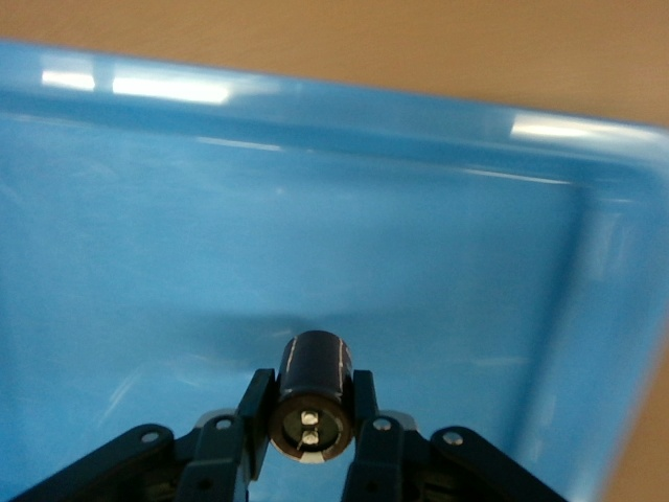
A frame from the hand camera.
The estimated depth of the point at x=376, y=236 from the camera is 18 cm.
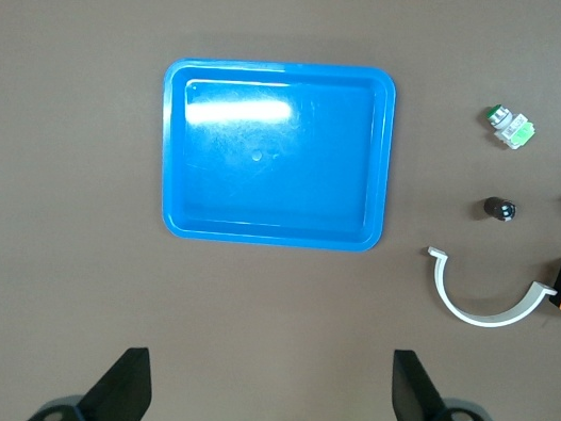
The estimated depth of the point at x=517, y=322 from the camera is 63 cm.
